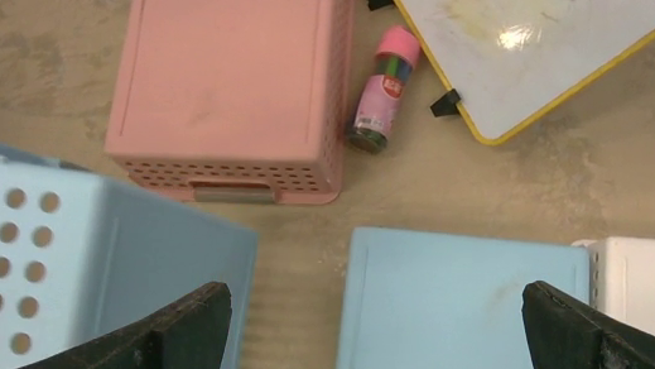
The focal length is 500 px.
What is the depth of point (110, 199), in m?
0.213
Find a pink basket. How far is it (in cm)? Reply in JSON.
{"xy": [229, 111], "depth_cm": 43.0}
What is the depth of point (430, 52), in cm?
49.5
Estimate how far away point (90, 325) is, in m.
0.209
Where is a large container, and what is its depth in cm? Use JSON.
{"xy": [77, 254], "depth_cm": 20.4}
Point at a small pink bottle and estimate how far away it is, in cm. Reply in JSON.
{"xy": [398, 52], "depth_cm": 48.6}
